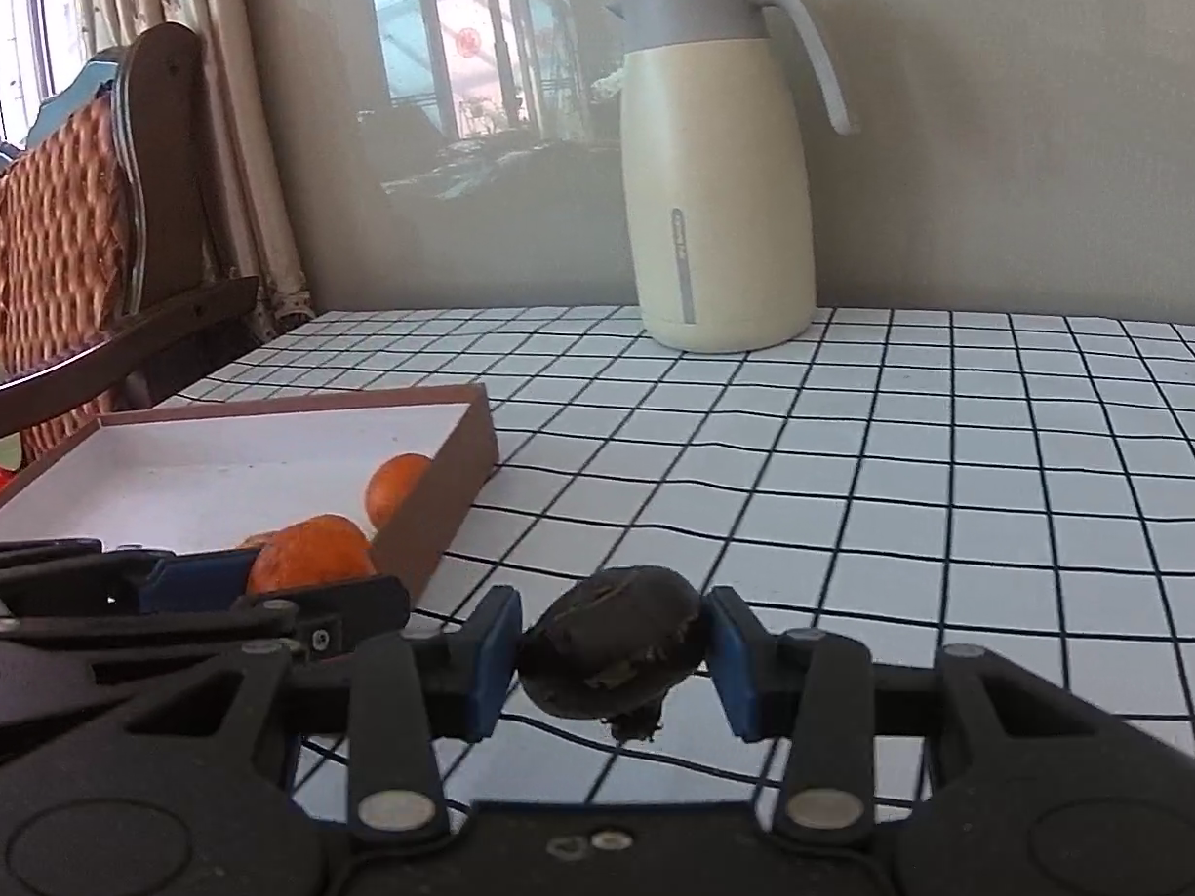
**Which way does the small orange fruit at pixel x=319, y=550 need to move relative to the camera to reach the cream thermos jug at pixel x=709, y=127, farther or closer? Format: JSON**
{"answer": "farther"}

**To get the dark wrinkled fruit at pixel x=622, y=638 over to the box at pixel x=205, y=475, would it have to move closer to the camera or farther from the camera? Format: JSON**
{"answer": "farther"}

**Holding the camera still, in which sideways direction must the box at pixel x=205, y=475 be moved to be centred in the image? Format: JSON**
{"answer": "right"}

